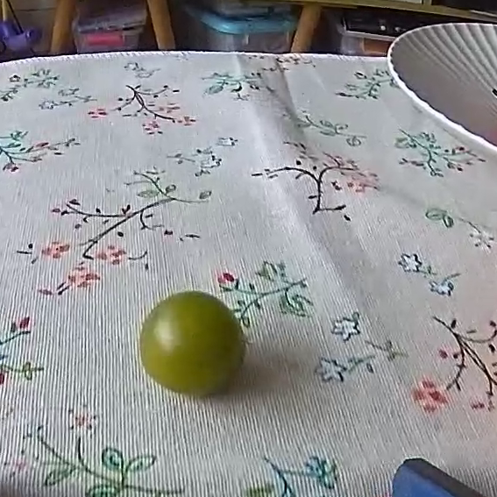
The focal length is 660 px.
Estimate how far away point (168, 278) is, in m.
0.21
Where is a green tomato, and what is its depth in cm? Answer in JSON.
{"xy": [190, 337], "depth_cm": 16.5}
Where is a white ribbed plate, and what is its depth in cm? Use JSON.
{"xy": [453, 68], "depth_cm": 29.8}
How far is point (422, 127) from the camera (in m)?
0.31
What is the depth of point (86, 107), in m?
0.32
